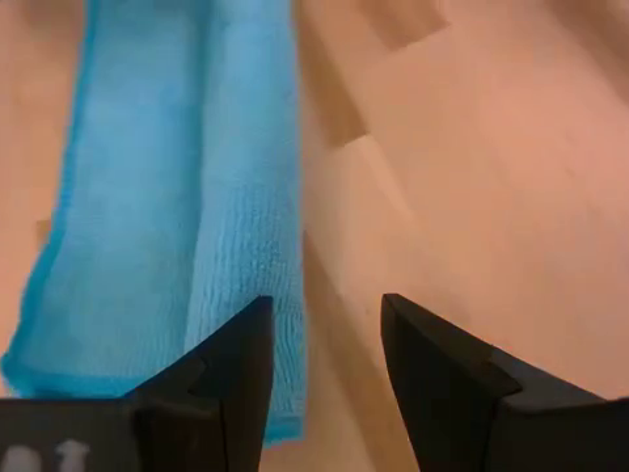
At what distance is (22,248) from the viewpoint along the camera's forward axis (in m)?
0.16

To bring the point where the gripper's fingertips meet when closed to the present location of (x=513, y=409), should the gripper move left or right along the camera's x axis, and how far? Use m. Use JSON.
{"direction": "right", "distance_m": 0.023}

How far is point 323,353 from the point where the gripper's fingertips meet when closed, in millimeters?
31

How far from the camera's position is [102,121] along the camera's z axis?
0.561 ft

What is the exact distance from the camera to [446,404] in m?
0.07

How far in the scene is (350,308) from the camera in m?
0.14

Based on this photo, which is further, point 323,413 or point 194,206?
point 194,206

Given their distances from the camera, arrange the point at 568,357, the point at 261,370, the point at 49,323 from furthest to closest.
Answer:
the point at 49,323 > the point at 568,357 > the point at 261,370

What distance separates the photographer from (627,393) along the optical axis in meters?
0.12

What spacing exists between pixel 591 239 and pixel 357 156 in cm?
7.8

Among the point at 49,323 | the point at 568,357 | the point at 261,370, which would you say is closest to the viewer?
the point at 261,370

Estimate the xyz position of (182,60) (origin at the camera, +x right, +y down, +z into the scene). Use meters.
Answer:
(-0.055, -0.073, 0.174)

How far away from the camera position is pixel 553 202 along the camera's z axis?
0.14 m

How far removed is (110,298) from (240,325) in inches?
3.45

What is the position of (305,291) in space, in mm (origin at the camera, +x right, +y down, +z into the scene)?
(-3, 19, 142)

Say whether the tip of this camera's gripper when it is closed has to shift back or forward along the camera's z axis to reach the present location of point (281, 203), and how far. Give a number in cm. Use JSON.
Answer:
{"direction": "forward", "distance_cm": 2.3}

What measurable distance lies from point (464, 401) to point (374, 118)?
0.372ft

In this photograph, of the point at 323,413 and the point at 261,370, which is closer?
the point at 261,370

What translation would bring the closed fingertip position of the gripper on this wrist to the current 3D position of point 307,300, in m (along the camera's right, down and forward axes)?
(-0.005, 0.001, 0.032)

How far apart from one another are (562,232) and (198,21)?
0.528 feet

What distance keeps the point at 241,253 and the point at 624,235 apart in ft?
0.38

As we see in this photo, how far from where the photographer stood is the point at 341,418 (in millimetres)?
131

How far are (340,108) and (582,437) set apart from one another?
135 mm

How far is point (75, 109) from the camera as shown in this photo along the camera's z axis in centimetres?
17.5

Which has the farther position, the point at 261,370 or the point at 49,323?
the point at 49,323

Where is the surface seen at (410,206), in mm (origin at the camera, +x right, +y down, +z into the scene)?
(32, -10, 146)

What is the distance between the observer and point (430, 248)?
14.0 cm
